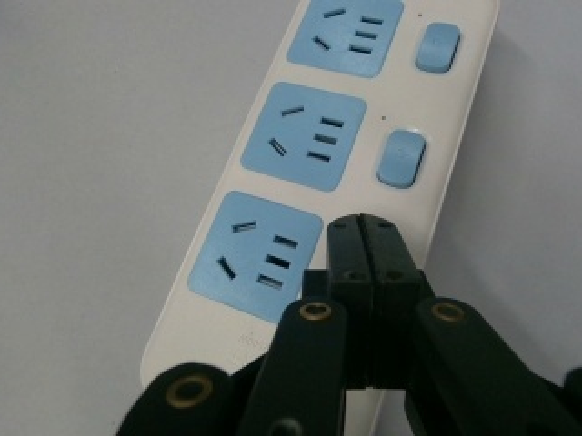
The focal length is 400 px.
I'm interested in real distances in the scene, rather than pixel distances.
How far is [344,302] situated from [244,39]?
15.3cm

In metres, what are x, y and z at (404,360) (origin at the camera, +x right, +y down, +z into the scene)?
(0.022, 0.027, 0.073)

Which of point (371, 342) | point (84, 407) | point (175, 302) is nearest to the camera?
point (371, 342)

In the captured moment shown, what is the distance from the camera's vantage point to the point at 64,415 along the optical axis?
151 mm

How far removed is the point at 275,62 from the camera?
0.140 metres

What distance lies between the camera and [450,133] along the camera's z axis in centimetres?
11.7

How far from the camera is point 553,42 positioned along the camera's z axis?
5.87 inches

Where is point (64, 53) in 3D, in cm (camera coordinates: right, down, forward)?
(-11.6, -8.5, 21.1)

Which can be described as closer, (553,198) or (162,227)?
(553,198)

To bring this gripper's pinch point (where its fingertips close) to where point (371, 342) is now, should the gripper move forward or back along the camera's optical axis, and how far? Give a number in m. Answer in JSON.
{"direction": "back", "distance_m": 0.038}

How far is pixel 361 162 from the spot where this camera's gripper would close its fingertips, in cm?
2.6

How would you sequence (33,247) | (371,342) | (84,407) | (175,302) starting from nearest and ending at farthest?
1. (371,342)
2. (175,302)
3. (84,407)
4. (33,247)

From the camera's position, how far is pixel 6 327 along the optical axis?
169 mm

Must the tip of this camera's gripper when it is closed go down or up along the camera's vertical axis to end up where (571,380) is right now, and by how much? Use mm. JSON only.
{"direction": "down", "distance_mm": 17}

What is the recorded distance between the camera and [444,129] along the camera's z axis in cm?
11.8

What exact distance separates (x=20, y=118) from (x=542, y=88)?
0.779 ft

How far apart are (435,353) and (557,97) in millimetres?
133

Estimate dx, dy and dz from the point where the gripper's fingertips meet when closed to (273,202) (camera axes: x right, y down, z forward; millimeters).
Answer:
(-22, -11, 12)

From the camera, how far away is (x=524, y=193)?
0.444ft

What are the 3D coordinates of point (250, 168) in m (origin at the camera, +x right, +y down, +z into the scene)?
(-0.013, -0.016, 0.129)

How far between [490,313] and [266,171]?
0.087m

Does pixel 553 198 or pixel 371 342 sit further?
pixel 553 198

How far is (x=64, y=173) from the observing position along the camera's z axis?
186 millimetres

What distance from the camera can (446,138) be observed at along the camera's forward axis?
117 mm

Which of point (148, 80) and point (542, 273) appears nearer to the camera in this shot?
point (542, 273)

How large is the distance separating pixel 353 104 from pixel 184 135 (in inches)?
3.27

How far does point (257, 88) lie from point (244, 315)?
0.104 m
